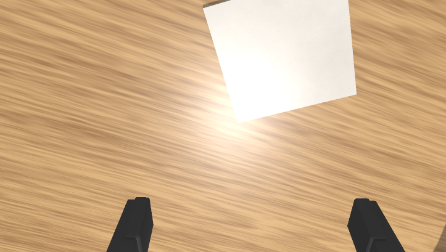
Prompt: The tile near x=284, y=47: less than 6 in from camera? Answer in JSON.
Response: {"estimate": false}

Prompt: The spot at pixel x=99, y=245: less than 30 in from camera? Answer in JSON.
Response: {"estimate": true}

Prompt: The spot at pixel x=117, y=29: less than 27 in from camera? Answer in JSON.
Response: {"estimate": true}

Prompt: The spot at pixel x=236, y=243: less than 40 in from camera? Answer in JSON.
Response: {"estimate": true}

